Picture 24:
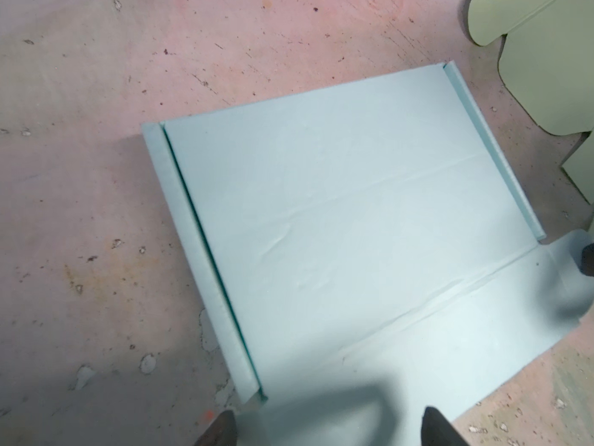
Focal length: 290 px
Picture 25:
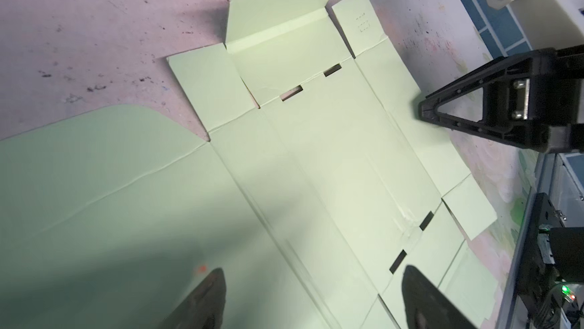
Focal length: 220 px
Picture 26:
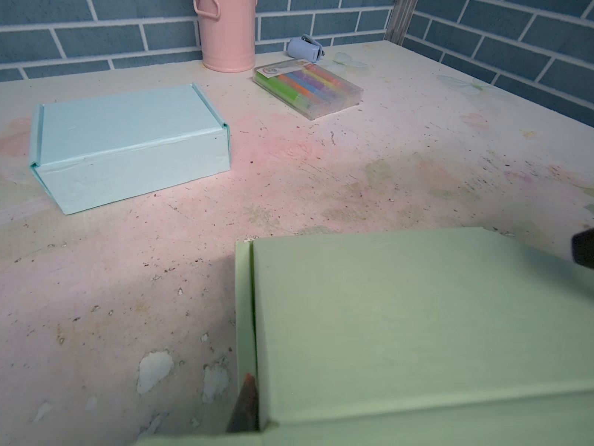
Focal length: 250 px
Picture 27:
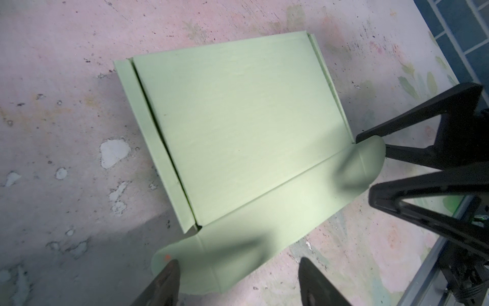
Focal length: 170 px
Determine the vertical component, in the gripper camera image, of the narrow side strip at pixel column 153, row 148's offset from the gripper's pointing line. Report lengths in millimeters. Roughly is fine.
up by 53 mm
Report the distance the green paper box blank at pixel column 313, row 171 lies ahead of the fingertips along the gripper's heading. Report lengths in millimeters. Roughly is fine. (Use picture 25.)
approximately 77 mm
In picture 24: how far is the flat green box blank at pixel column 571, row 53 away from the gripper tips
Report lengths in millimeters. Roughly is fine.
approximately 350 mm
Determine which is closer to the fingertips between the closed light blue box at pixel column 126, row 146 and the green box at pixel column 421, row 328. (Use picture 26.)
the green box
